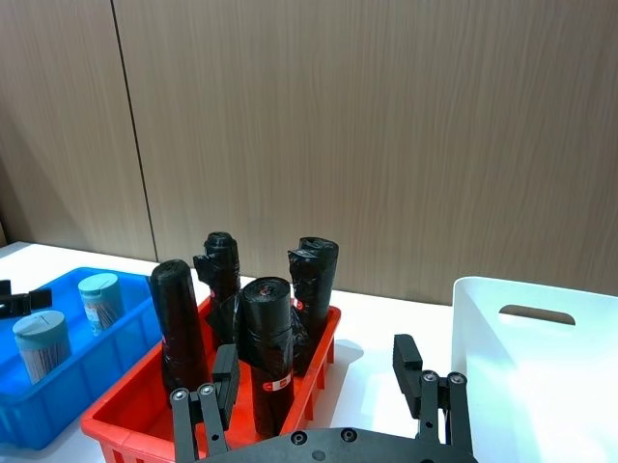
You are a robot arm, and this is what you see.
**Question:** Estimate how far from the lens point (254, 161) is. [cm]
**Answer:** Somewhere near 62.8 cm.

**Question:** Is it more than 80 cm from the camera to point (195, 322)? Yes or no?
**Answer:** no

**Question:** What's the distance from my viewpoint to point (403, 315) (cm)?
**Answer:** Its depth is about 58.9 cm.

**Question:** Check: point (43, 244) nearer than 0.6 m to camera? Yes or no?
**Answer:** no

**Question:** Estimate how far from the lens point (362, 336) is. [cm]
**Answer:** That's 54.3 cm.

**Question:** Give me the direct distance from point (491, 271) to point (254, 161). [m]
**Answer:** Looks like 0.410 m.

